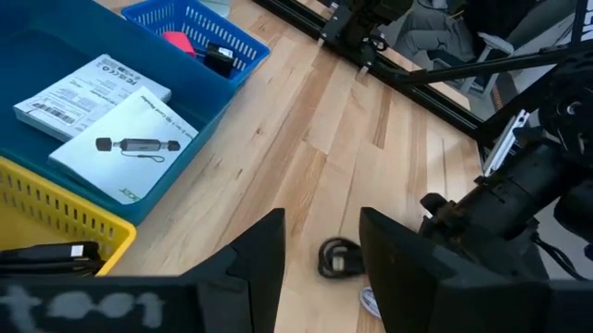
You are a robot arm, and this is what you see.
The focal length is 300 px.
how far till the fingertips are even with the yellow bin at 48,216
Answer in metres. 0.104
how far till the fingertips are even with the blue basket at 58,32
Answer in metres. 0.280
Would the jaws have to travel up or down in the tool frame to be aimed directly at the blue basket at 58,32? up
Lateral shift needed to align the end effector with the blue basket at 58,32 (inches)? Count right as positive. -11.4
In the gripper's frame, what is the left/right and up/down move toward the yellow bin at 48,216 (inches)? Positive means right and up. (-8.0, -2.2)
